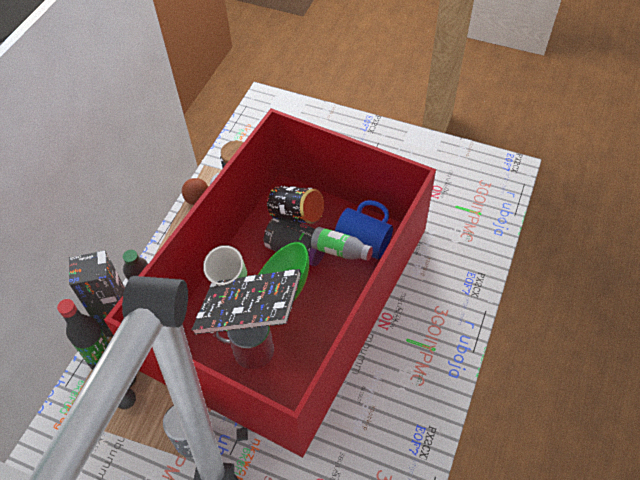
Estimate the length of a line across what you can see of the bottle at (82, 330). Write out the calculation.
Real span ≈ 5.8 cm
Opposite edges: (69, 340), (95, 321)
Span in pixels = √((95 − 69)² + (340 − 321)²) = 32 px
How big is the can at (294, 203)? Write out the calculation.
Real span ≈ 12.5 cm
Opposite edges: (267, 200), (323, 207)
Span in pixels = √((323 − 267)² + (207 − 200)²) = 56 px
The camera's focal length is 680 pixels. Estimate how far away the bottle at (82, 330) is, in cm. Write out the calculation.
Depth = focal length × real span ÷ span in pixels = 680 × 5.8 ÷ 32 = 123.2 cm
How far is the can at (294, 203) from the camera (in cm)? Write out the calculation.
Depth = focal length × real span ÷ span in pixels = 680 × 12.5 ÷ 56 = 151.8 cm
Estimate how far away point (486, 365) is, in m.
2.27
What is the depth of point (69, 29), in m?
1.53
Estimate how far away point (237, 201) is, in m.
1.53
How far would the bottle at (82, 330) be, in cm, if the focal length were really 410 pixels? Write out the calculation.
Depth = focal length × real span ÷ span in pixels = 410 × 5.8 ÷ 32 = 74.3 cm
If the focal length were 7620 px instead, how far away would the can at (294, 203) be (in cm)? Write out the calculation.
Depth = focal length × real span ÷ span in pixels = 7620 × 12.5 ÷ 56 = 1700.9 cm
